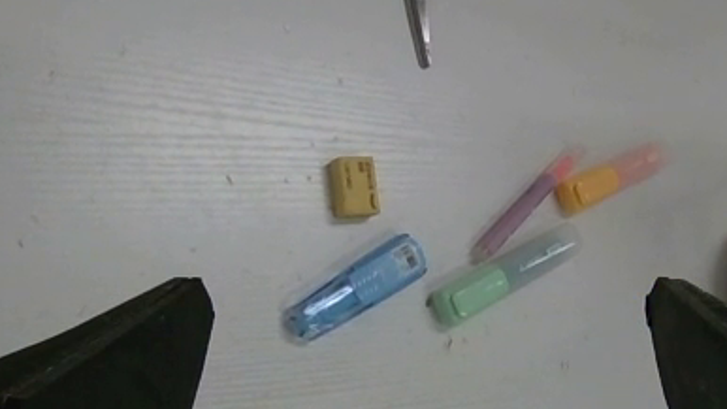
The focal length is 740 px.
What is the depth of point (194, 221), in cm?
35.9
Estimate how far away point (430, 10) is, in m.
0.464
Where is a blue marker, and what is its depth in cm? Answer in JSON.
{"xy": [396, 262], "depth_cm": 40.2}
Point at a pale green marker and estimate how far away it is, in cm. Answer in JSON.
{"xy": [492, 281], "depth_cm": 43.4}
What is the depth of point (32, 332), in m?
0.311
